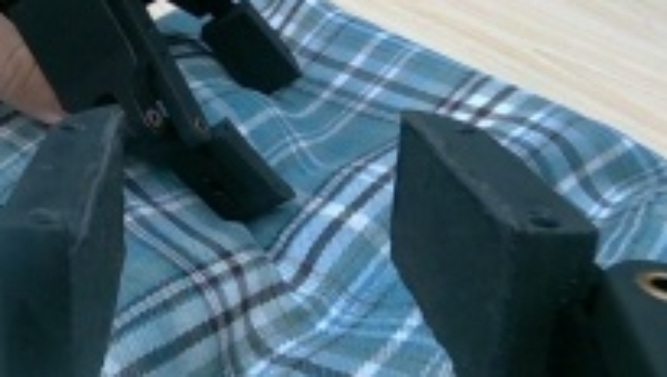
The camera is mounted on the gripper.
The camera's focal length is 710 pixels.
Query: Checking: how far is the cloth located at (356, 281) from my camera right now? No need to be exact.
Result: 24 cm.
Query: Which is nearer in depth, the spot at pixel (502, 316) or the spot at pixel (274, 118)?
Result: The spot at pixel (502, 316).
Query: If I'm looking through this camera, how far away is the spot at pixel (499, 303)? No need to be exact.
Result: 8 cm.
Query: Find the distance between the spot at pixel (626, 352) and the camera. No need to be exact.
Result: 7 cm.
